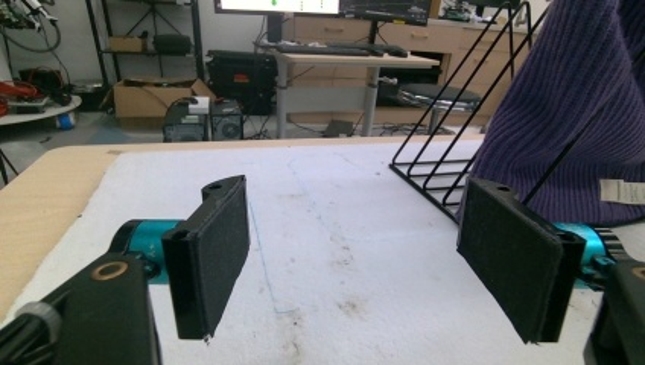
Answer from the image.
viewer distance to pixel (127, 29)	269 cm
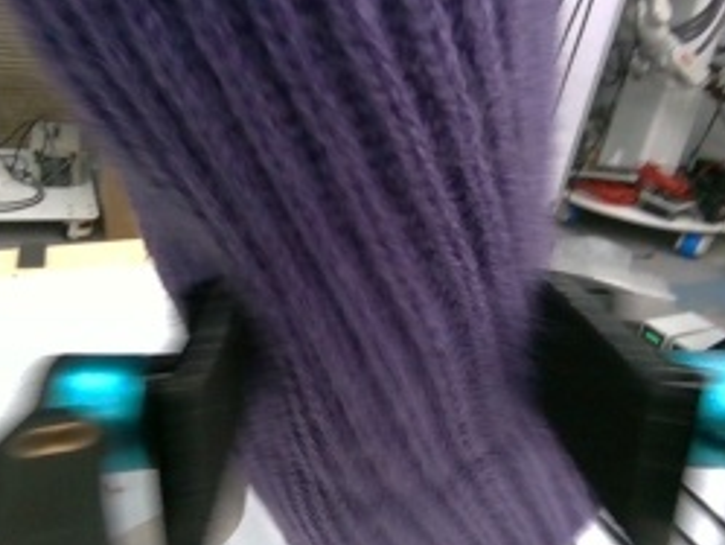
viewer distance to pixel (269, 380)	9 cm
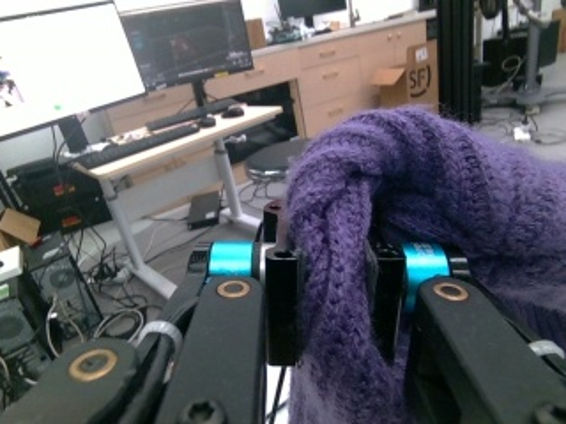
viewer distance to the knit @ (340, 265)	8 cm
